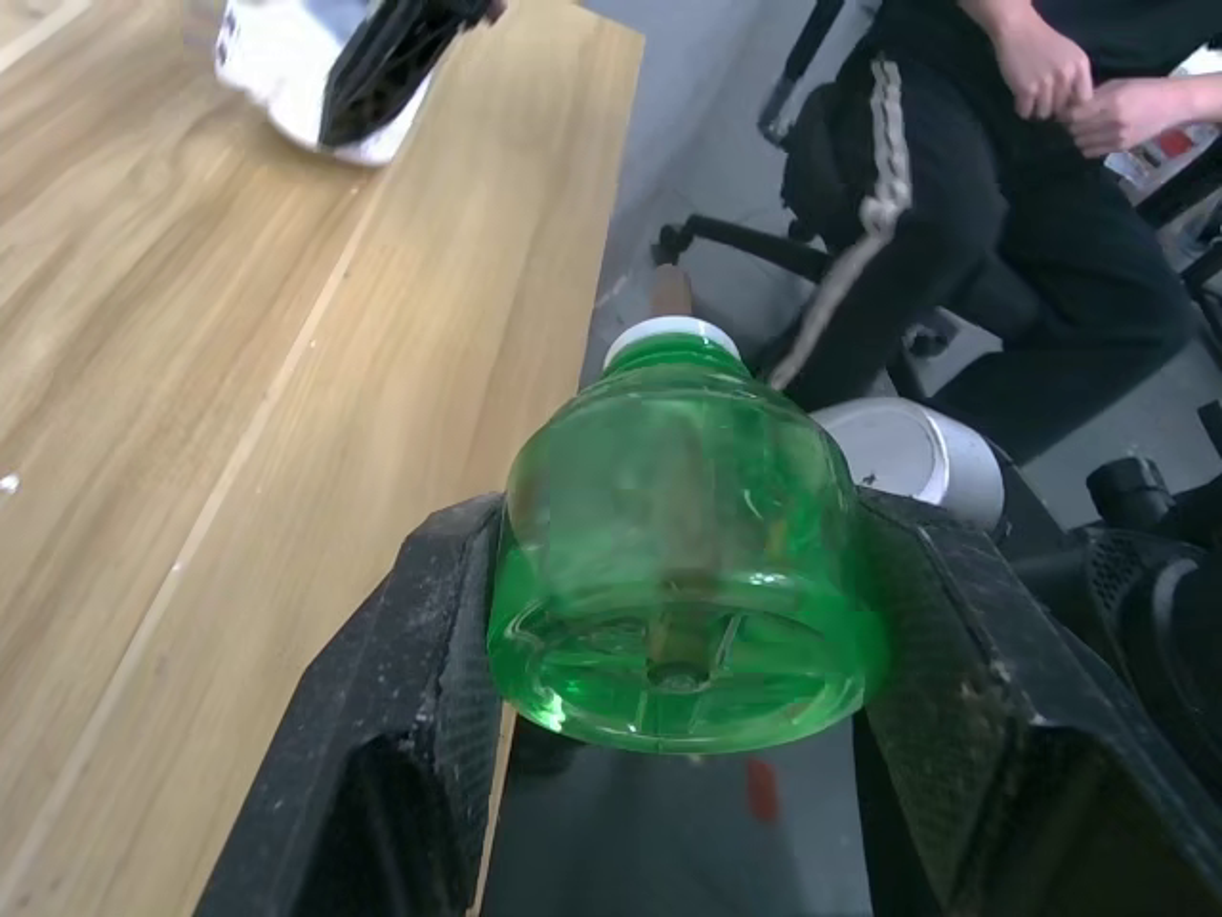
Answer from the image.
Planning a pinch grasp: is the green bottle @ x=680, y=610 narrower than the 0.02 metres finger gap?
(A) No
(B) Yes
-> (A) No
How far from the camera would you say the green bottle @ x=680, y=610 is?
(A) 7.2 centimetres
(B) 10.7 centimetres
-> (A) 7.2 centimetres
